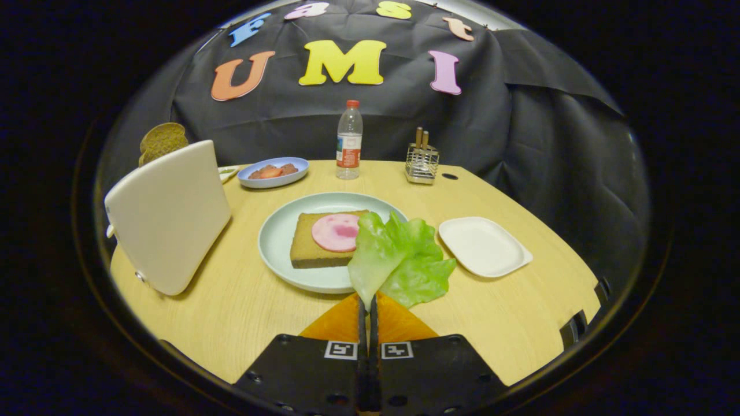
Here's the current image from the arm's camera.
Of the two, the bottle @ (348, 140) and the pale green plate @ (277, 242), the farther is the bottle.
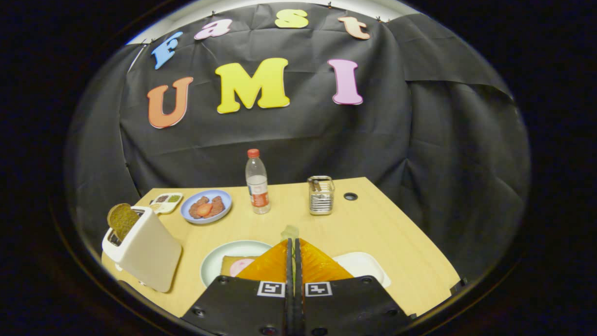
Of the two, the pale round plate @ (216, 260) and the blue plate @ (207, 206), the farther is the blue plate.
